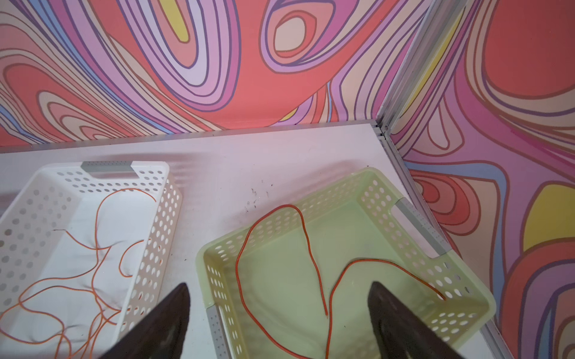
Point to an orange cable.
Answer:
[311, 254]

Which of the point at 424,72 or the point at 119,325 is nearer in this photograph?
the point at 119,325

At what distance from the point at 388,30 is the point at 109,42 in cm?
50.8

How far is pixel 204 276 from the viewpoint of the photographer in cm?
23.5

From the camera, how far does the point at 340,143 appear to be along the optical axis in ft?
1.540

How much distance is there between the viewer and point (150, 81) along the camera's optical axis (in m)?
0.410

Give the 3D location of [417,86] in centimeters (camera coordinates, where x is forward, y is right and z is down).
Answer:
(43.5, 30.6, -18.8)

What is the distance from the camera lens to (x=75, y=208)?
36.5 centimetres

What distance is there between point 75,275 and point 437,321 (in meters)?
0.516

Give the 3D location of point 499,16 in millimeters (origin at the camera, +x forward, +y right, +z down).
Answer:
(282, 314, -212)

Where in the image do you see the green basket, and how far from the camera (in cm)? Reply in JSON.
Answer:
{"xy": [339, 194], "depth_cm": 33.6}

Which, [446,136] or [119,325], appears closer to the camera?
[119,325]

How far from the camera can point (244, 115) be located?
495 mm

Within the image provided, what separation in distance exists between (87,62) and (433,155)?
0.689 metres

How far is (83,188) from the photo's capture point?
36.1 centimetres

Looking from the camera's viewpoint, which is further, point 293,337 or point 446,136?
point 446,136

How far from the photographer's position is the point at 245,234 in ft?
0.913

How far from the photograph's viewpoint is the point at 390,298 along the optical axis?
0.079m

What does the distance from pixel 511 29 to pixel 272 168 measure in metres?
0.399
